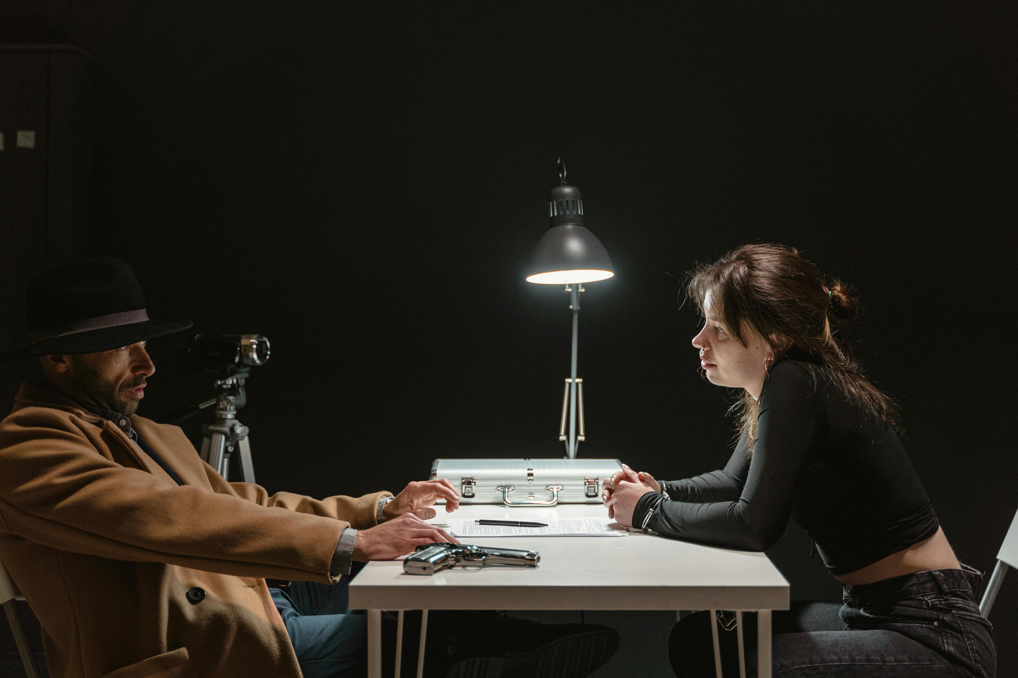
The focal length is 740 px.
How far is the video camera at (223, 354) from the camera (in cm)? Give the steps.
Endpoints: (188, 355), (269, 356)
Actual size ≈ 25.5 cm
Apparent size = sqrt((269 - 188)^2 + (356 - 355)^2) = 81 px
Distance = focal length * actual size / apparent size = 740 * 25.5 / 81 = 233.0 cm
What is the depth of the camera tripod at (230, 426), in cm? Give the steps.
Endpoints: (246, 369), (252, 483)
Actual size ≈ 36.8 cm
Apparent size = sqrt((252 - 246)^2 + (483 - 369)^2) = 114 px
Distance = focal length * actual size / apparent size = 740 * 36.8 / 114 = 238.9 cm
